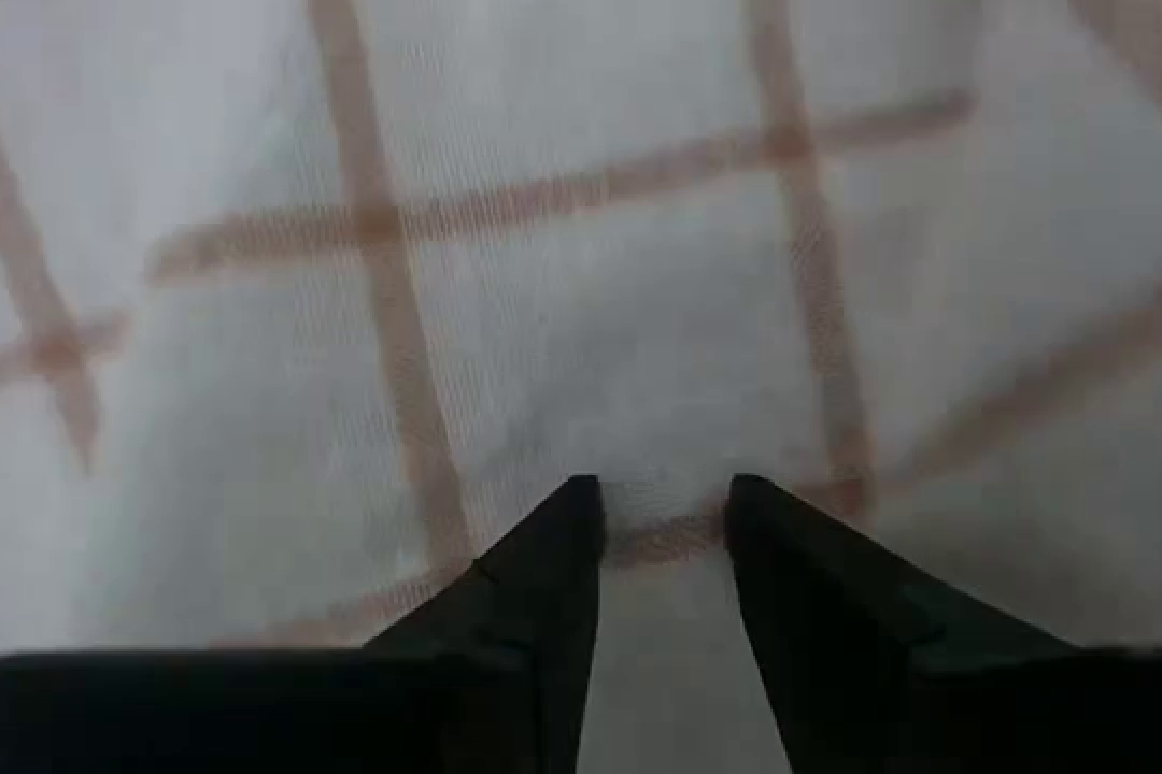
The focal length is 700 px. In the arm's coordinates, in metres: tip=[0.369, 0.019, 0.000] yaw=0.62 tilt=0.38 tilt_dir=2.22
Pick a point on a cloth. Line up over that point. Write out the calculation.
Cloth: pixel (379, 259)
Spot straight below the gripper: (671, 513)
Offset right in the picture ≈ -0.046 m
Offset up in the picture ≈ 0.041 m
Picture right, in the arm's axes = (cos(yaw), sin(yaw)) = (cos(0.62), sin(0.62)) = (0.814, 0.581)
Picture up, in the arm's axes = (-sin(yaw), cos(yaw)) = (-0.581, 0.814)
Move = offset right · picture right + offset up · picture up = -0.046 · (0.814, 0.581) + 0.041 · (-0.581, 0.814) = (-0.061, 0.007) m
New position = tip + move = (0.369, 0.019) + (-0.061, 0.007) = (0.308, 0.026) m
Distance to move = √((-0.061)² + 0.007²) = 0.061 m
Lined up before moving (within 0.02 m)? 0.061 ≥ 0.02, so no
